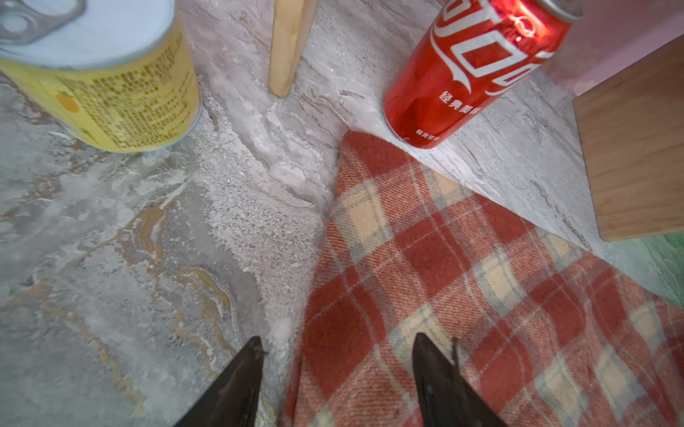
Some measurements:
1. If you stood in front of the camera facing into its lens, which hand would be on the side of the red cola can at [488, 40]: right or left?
left
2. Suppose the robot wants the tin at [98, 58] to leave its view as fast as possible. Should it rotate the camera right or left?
right
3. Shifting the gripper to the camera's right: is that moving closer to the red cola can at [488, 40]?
yes
